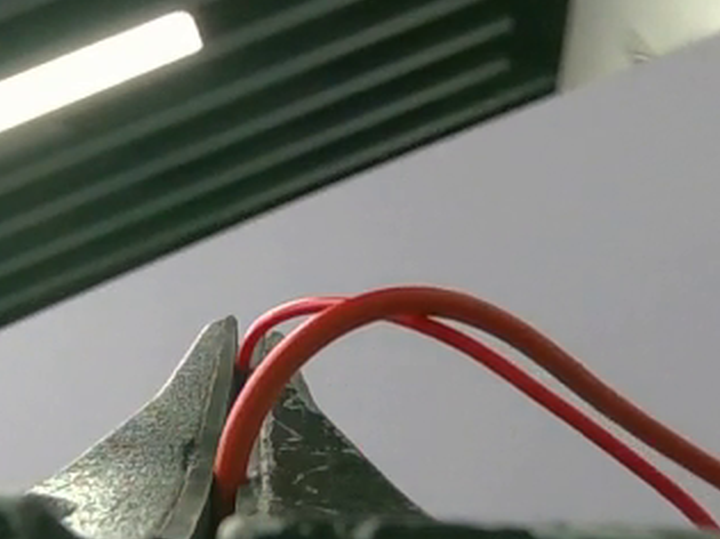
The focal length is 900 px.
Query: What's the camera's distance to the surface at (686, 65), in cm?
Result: 91.1
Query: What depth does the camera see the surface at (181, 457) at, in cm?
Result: 9.0
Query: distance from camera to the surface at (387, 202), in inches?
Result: 34.1
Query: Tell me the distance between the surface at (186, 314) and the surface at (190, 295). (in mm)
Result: 19
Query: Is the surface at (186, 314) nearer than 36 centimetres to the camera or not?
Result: no
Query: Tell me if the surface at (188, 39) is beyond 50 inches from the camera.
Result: yes
